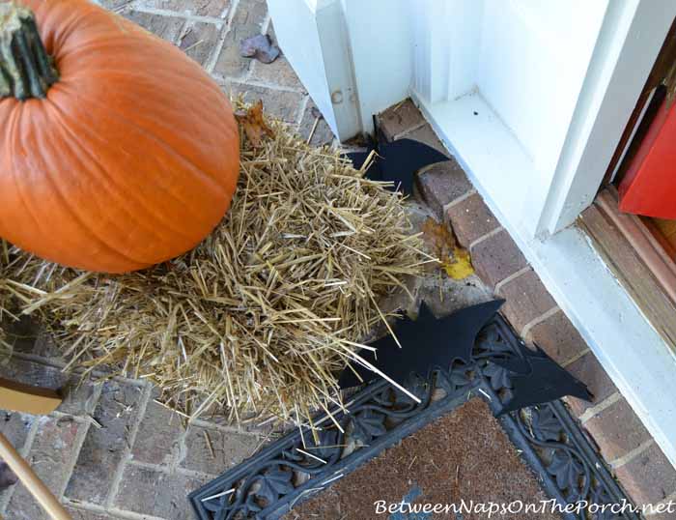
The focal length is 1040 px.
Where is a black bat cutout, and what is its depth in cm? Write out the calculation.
Position in the image: (423, 344)
Opposite edges: (338, 381), (502, 302)
Apparent size = √((502 - 338)² + (381 - 302)²) = 182 px
Real size ≈ 28.4 cm
Depth = focal length · real size / apparent size = 1040 · 28.4 / 182 = 162.3 cm
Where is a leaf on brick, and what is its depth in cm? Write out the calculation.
Position in the image: (447, 249)
Opposite edges: (425, 220), (466, 276)
Apparent size = √((466 - 425)² + (276 - 220)²) = 69 px
Real size ≈ 11.3 cm
Depth = focal length · real size / apparent size = 1040 · 11.3 / 69 = 170.3 cm
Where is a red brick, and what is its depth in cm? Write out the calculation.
Position in the image: (104, 443)
Opposite edges: (83, 501), (127, 385)
Apparent size = √((127 - 83)² + (501 - 385)²) = 124 px
Real size ≈ 19.7 cm
Depth = focal length · real size / apparent size = 1040 · 19.7 / 124 = 165.2 cm
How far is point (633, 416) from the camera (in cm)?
152.8
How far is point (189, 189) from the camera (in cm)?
136.5
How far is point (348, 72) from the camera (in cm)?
166.8
